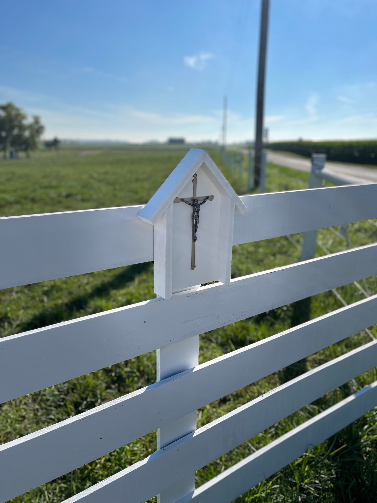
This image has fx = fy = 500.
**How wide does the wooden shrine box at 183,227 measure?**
23 cm.

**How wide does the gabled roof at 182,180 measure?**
21 cm.

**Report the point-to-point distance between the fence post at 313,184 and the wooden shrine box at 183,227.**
252 cm.

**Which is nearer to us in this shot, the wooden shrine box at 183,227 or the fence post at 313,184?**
The wooden shrine box.

